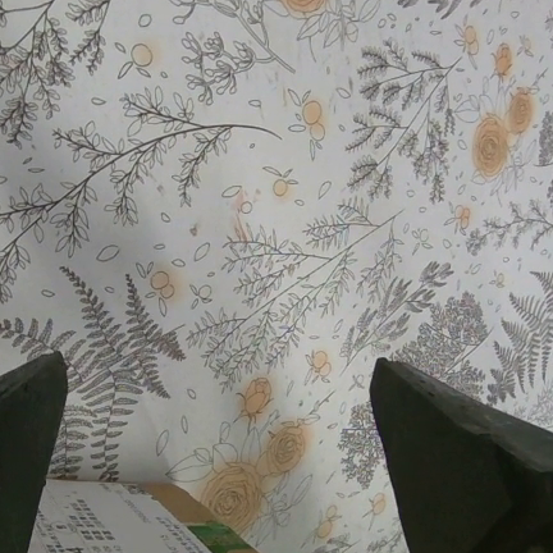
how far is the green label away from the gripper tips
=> 9.6 cm
